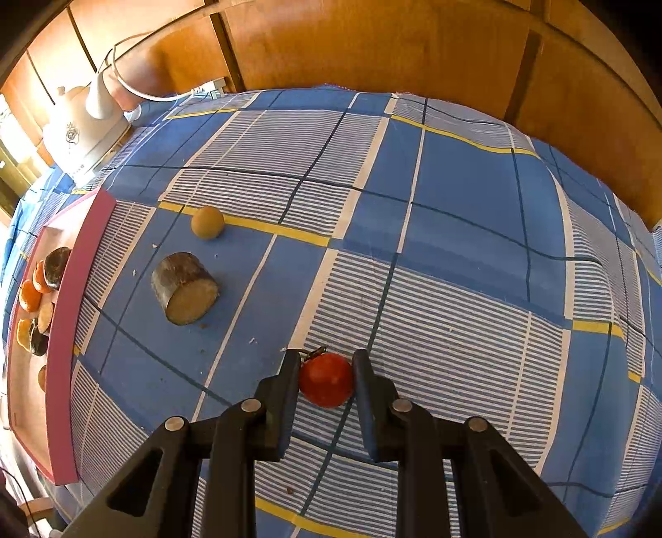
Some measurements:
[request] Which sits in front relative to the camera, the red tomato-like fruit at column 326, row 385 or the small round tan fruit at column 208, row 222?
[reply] The red tomato-like fruit
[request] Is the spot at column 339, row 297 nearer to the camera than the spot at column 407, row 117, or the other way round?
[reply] The spot at column 339, row 297
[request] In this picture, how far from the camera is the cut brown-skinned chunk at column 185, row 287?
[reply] 0.121 m
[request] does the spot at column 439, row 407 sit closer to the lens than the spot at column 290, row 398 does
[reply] No
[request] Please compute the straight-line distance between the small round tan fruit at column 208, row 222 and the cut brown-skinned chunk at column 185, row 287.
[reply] 0.055 m
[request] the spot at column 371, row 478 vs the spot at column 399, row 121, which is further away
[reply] The spot at column 399, row 121
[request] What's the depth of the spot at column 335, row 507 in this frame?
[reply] 0.094 m
